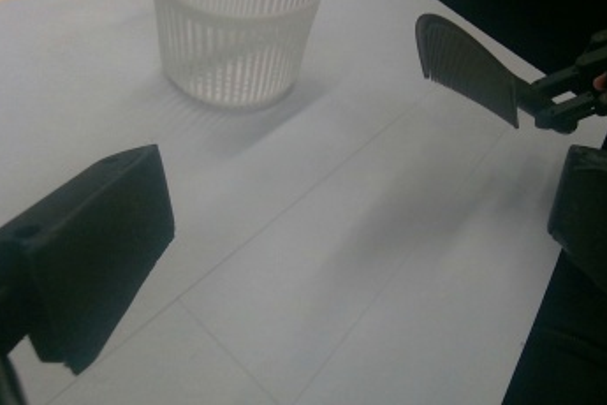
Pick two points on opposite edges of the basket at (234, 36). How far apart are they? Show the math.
Physical span ≈ 11.5 cm
Edges: (159, 45), (305, 45)
Span in the image = 305 - 159 = 146 px
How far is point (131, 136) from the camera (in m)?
0.284
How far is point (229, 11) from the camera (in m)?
0.349
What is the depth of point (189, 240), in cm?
25.4
